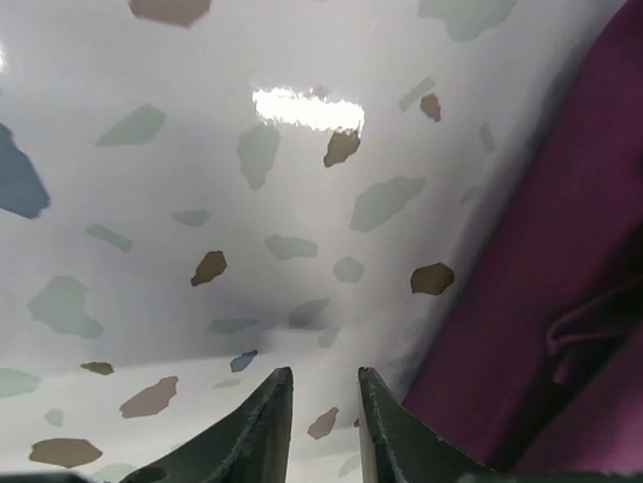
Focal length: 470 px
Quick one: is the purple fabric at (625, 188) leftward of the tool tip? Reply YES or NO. NO
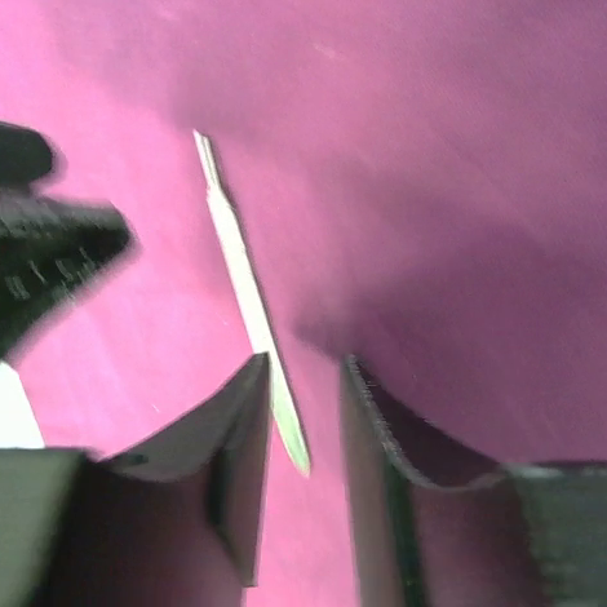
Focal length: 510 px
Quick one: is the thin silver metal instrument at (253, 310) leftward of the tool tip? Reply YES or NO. YES
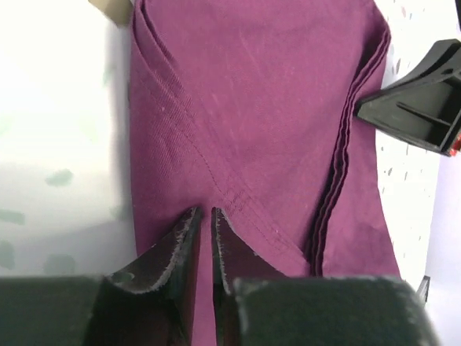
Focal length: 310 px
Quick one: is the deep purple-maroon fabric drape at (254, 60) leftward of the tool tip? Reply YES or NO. NO
